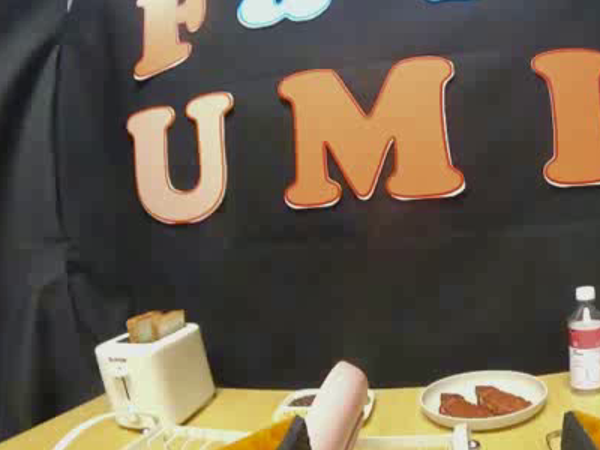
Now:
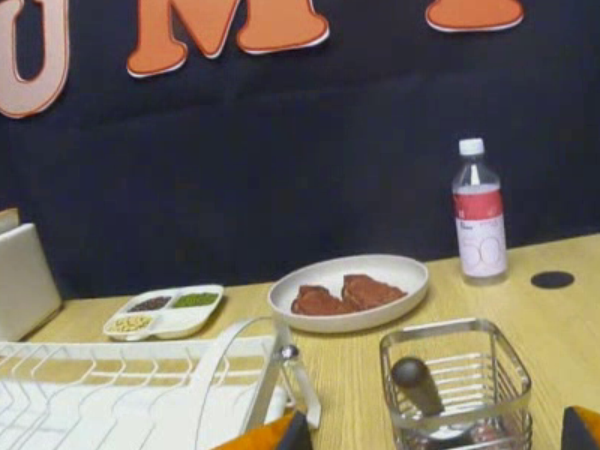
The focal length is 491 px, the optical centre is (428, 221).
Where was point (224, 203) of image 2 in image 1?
[369, 319]
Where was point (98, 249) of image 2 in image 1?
[245, 347]
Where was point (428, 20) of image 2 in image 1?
[545, 176]
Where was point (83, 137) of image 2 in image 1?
[235, 249]
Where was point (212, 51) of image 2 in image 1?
[363, 194]
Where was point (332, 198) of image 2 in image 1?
[462, 320]
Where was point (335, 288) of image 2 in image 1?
[470, 396]
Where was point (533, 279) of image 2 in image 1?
out of view
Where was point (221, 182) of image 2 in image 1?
[368, 302]
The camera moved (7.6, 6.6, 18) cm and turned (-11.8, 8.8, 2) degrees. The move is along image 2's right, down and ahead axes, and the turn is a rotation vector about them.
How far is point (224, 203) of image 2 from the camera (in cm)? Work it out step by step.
In image 1: (369, 319)
Lens distortion: too large to triangulate
Estimated depth: about 74.8 cm
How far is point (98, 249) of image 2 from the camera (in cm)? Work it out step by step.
In image 1: (245, 347)
Lens distortion: too large to triangulate
Estimated depth: about 74.8 cm
